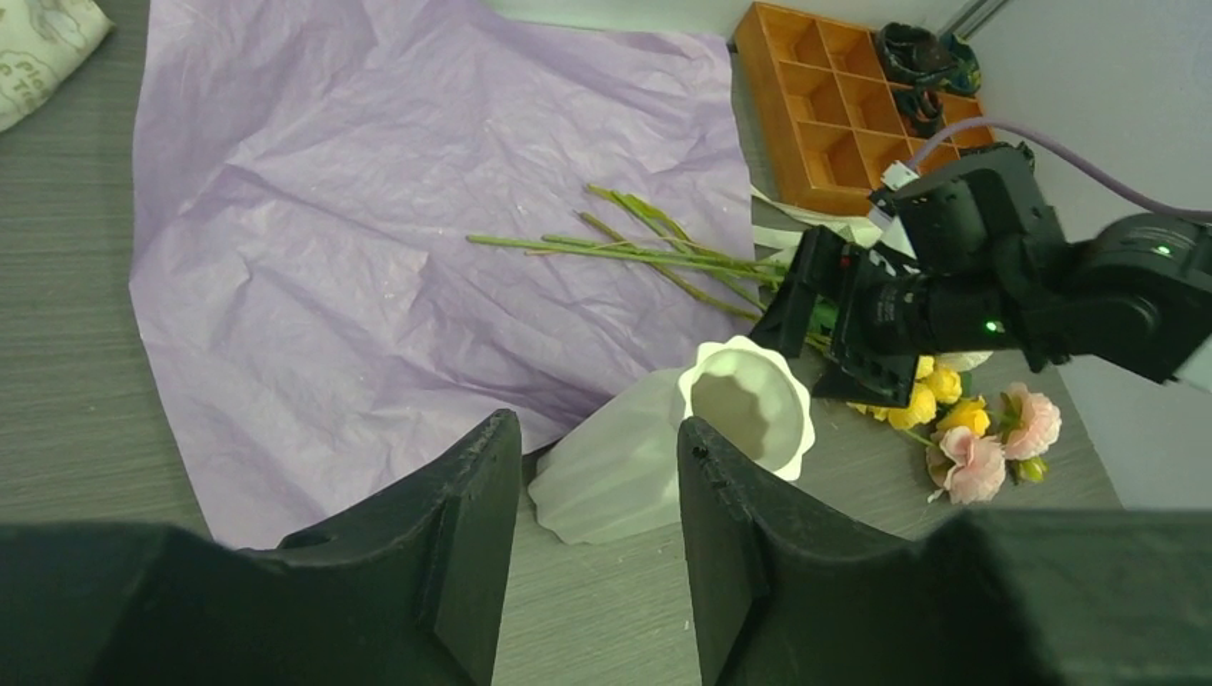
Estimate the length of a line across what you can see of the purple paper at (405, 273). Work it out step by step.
Actual size: about 39.8 cm
Opposite edges: (132, 273), (655, 273)
Apparent size = 655 - 132 = 523 px
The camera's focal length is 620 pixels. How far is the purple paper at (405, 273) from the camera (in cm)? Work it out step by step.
Distance from the camera = focal length * actual size / apparent size = 620 * 39.8 / 523 = 47.2 cm
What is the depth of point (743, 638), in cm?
7.6
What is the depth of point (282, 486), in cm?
40.5
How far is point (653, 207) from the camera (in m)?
0.600
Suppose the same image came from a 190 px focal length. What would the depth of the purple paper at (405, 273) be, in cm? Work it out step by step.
Distance from the camera = focal length * actual size / apparent size = 190 * 39.8 / 523 = 14.5 cm
